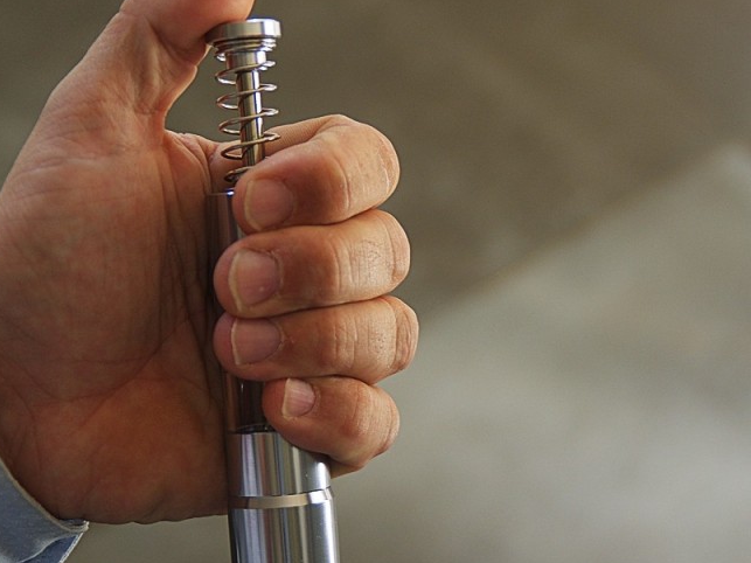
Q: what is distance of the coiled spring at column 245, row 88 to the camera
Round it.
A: around 16 inches
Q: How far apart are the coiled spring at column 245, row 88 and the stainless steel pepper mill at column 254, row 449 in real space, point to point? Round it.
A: around 3 inches
